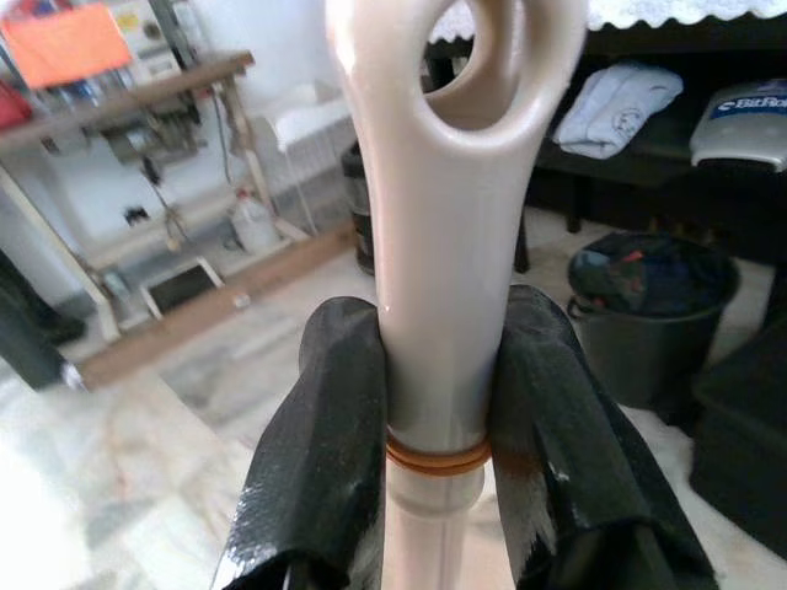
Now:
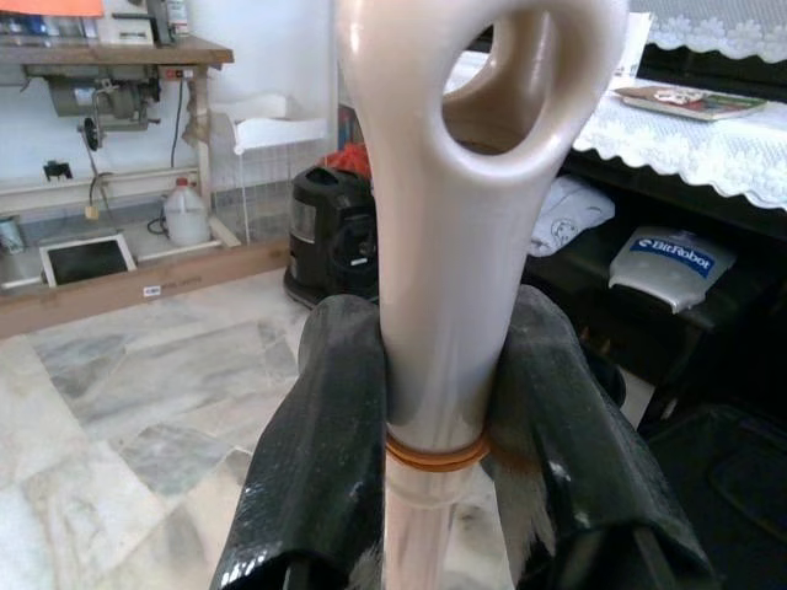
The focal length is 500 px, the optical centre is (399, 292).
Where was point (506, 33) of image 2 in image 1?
on the gripper
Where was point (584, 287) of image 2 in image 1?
[668, 175]
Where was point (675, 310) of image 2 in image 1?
[780, 167]
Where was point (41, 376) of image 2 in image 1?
[171, 397]
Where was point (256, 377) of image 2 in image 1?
hidden
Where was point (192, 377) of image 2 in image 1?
[297, 369]
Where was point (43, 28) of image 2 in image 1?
[88, 90]
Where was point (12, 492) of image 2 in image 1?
[174, 497]
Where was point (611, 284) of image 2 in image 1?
[695, 162]
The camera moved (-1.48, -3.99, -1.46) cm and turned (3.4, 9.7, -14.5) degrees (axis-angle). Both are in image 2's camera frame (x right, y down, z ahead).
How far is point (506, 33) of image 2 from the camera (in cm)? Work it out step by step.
In image 1: it moves with the camera, so can't triangulate
Depth by eye: about 6.6 cm
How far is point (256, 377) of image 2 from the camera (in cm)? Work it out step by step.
In image 1: hidden, so can't triangulate
Depth by eye: about 128.1 cm
